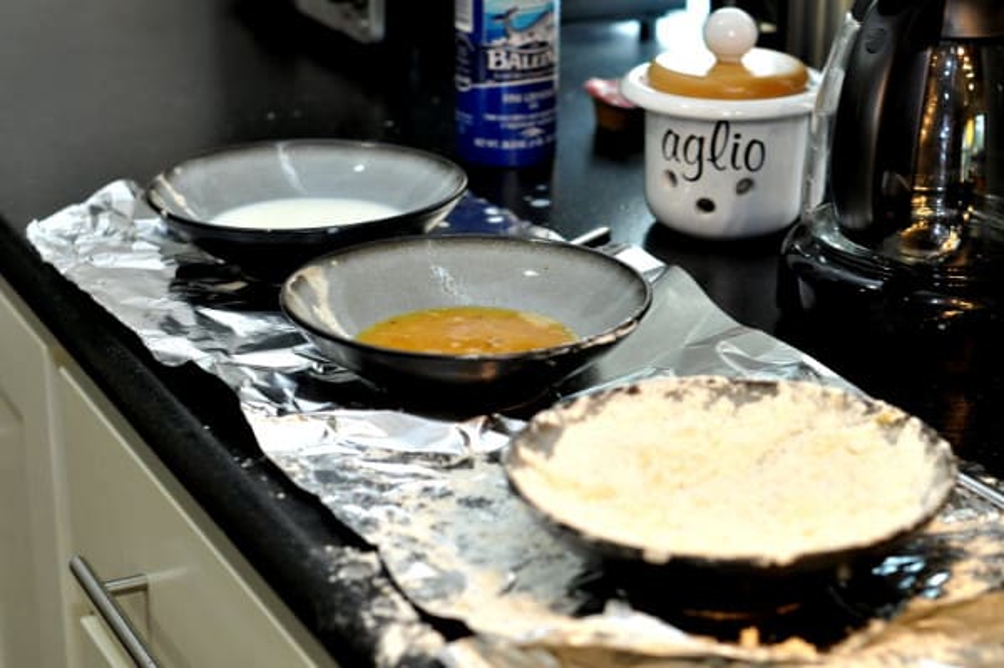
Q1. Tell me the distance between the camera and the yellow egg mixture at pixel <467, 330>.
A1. 4.2 feet.

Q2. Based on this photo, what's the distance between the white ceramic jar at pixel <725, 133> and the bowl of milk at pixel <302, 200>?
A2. 0.9 feet.

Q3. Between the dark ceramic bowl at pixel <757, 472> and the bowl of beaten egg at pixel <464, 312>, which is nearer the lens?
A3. The dark ceramic bowl.

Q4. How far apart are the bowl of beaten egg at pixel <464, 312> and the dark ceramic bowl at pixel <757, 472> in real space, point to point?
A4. 0.9 feet.

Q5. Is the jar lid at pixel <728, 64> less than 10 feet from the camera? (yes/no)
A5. Yes.

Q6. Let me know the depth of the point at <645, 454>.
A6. 3.6 feet.

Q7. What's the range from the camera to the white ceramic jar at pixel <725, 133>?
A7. 4.8 feet.

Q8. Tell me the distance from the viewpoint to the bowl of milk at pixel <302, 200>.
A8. 4.9 feet.

